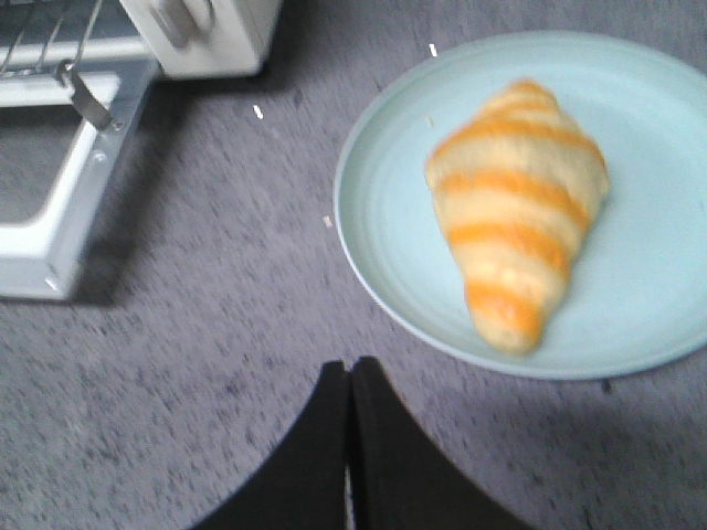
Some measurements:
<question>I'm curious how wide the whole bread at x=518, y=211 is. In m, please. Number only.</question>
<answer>0.078</answer>
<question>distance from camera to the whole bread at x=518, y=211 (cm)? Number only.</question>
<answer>23.3</answer>
